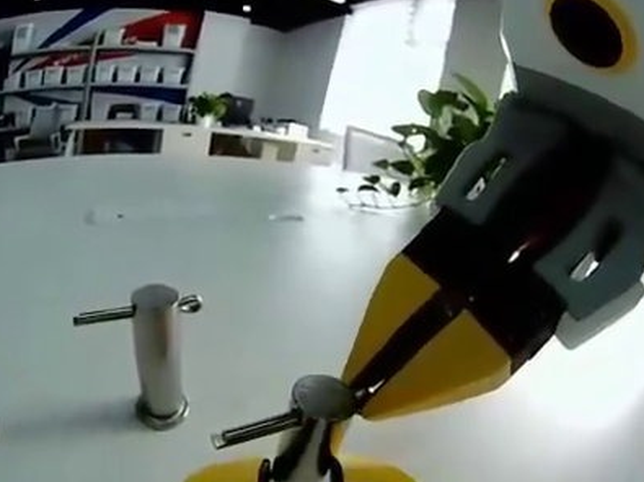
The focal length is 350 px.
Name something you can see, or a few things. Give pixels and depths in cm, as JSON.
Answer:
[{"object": "cylindrical metal pin", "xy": [318, 394], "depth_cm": 9.7}]

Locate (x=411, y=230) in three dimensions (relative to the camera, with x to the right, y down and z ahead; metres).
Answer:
(0.164, -0.023, 0.620)

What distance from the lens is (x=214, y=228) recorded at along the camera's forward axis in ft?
1.28

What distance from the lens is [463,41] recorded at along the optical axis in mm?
2414

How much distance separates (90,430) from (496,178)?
0.20 metres

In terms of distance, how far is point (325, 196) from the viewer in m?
0.71

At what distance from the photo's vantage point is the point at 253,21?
484.4 cm

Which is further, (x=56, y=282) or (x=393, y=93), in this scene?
(x=393, y=93)

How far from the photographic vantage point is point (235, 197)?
549 millimetres

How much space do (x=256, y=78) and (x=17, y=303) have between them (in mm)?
5803

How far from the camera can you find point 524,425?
0.610ft

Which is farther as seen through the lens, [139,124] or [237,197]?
[139,124]

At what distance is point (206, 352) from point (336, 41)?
4.88 m

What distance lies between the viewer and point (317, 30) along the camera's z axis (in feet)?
14.77

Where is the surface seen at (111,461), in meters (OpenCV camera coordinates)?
(-0.088, 0.089, 0.102)

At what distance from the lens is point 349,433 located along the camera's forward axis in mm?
155

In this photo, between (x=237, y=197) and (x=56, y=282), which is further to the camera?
(x=237, y=197)

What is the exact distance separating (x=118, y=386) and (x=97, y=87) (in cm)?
529.1
